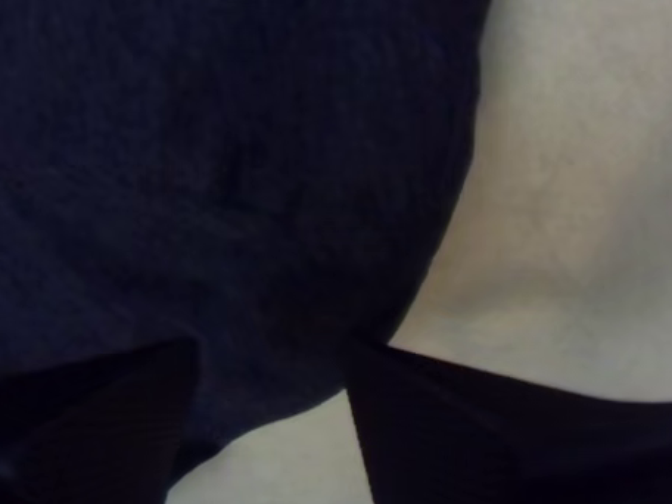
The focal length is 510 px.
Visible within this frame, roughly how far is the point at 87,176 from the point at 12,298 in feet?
0.170

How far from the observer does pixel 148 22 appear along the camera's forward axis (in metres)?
0.105

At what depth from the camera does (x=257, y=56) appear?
10.9 cm

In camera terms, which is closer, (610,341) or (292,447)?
(610,341)

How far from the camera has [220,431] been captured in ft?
0.520

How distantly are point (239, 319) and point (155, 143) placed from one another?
0.171 feet

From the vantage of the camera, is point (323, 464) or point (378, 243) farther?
point (323, 464)

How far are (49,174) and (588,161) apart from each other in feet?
0.475

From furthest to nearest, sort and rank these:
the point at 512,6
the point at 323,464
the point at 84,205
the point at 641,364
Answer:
1. the point at 323,464
2. the point at 641,364
3. the point at 84,205
4. the point at 512,6

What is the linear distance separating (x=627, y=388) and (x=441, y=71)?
0.125 meters

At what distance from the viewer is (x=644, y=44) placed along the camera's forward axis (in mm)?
104

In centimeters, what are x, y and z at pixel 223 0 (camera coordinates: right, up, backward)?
(-2.5, 5.7, -10.3)

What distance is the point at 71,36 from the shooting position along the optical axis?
0.106 meters

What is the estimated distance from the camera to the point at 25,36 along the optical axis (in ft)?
0.349

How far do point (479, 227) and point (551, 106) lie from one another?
0.119ft

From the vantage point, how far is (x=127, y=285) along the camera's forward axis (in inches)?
5.14

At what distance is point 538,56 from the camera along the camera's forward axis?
0.354ft

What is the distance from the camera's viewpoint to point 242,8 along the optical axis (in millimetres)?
104

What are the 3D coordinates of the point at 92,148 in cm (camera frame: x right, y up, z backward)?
(-6.3, 2.7, -11.8)

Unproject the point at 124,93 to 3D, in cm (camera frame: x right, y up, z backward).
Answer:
(-5.1, 3.9, -11.2)

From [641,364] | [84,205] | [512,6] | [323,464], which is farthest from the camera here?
[323,464]

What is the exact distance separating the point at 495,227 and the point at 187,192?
7.9 cm

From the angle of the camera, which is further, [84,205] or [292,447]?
[292,447]
